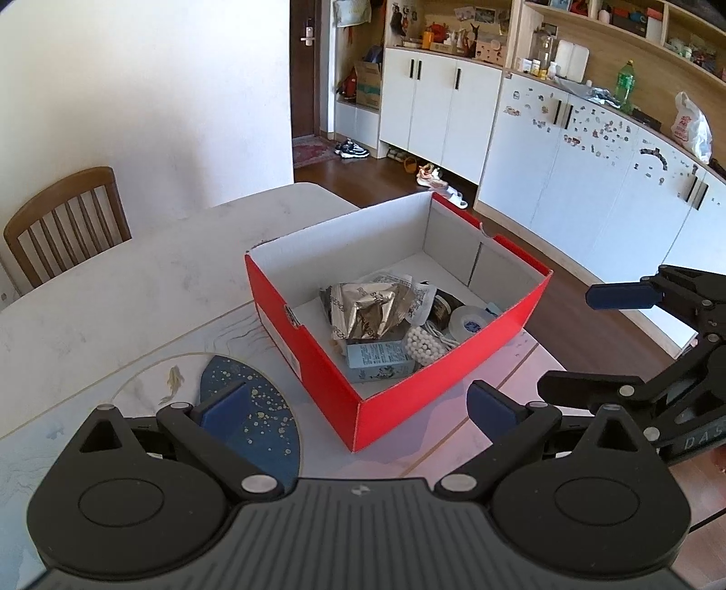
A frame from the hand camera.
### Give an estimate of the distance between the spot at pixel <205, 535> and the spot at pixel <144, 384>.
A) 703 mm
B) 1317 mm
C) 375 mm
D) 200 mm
C) 375 mm

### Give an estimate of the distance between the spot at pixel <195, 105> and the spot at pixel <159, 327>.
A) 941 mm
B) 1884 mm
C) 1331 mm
A) 941 mm

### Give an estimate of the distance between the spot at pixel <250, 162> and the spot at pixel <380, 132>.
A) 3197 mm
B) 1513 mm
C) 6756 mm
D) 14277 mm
B) 1513 mm

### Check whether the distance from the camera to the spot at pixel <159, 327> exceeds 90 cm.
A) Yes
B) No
B) No

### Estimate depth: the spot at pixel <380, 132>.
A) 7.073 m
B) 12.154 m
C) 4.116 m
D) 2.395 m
D) 2.395 m

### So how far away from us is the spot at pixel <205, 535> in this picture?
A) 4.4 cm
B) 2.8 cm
A) 4.4 cm

